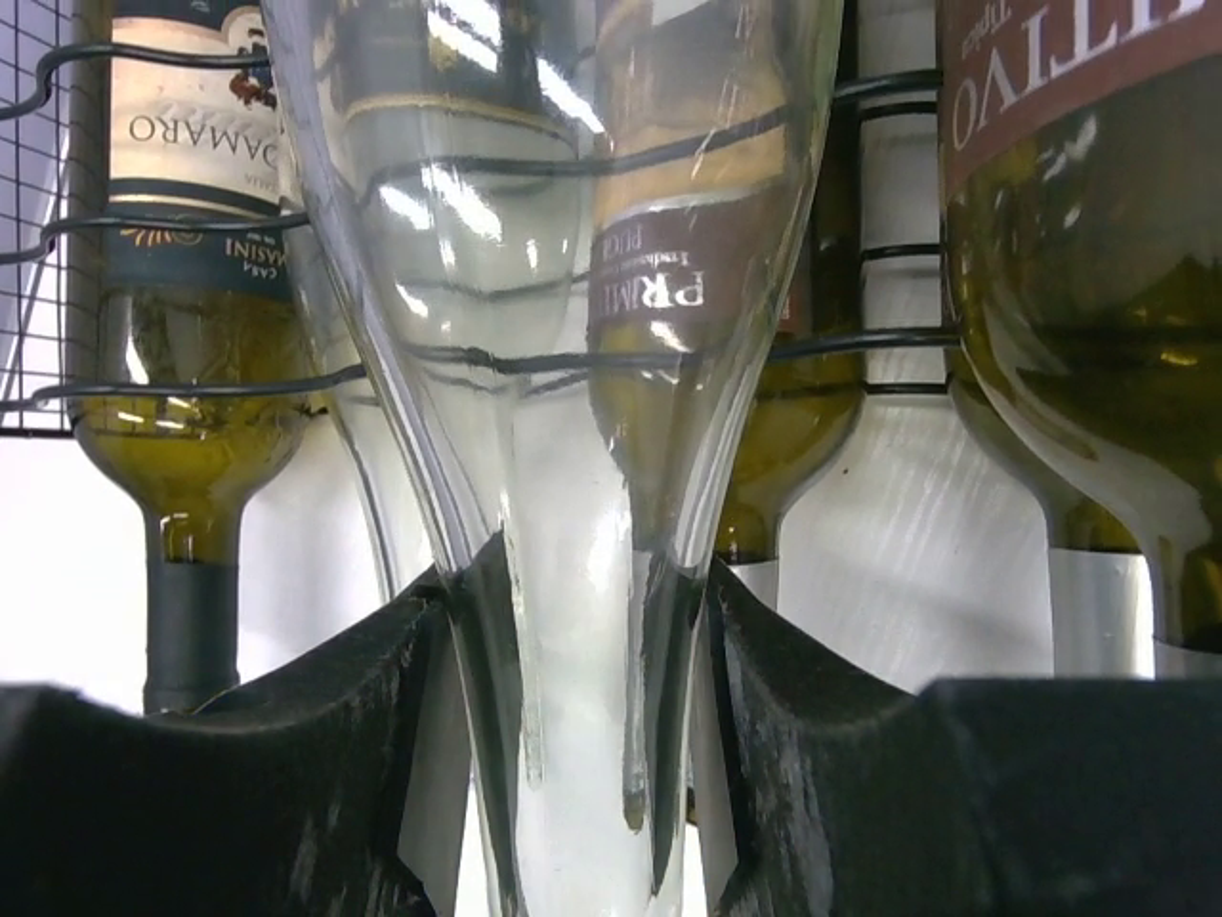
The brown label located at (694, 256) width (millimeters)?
For the brown label located at (694, 256), the width is 15mm.
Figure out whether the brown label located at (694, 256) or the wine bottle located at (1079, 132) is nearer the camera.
Checking the wine bottle located at (1079, 132) against the brown label located at (694, 256), the one with less depth is the wine bottle.
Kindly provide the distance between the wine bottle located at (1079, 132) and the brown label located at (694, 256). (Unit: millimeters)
Between the wine bottle located at (1079, 132) and the brown label located at (694, 256), the distance is 46mm.
